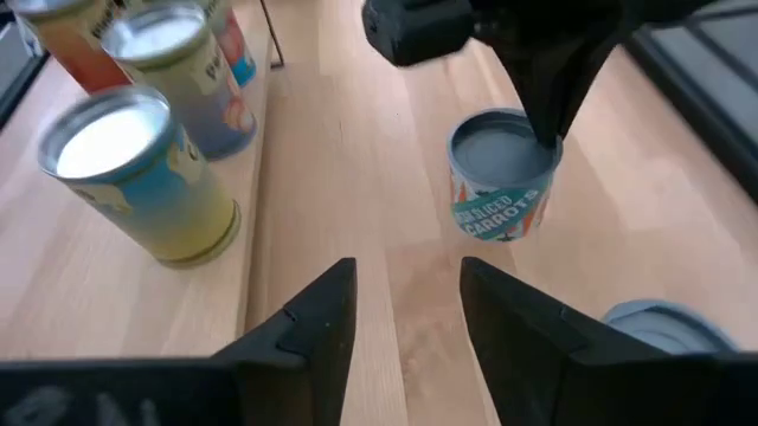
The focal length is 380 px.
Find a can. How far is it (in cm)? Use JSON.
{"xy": [120, 152], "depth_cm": 19.4}
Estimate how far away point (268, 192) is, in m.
0.354
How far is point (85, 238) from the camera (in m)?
0.283
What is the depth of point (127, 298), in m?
0.252
